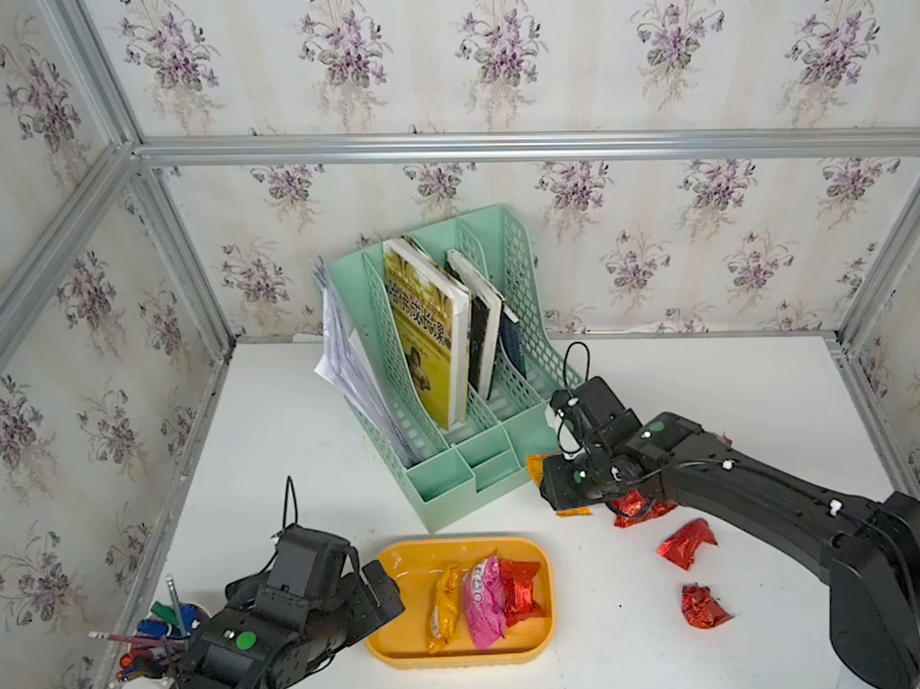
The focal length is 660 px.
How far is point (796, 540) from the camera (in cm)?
51.9
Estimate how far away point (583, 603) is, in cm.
91.2
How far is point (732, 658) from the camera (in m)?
0.857
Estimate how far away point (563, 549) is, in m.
0.958
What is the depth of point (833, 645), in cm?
52.1
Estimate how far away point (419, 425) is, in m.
1.091
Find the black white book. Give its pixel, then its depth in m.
(484, 302), 0.983 m
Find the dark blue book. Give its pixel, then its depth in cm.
(513, 345), 105.8 cm
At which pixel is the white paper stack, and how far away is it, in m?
(340, 362), 0.796 m
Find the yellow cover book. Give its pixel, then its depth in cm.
(433, 310), 94.6 cm
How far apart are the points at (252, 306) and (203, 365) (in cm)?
14.3
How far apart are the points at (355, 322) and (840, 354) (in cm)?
90.5
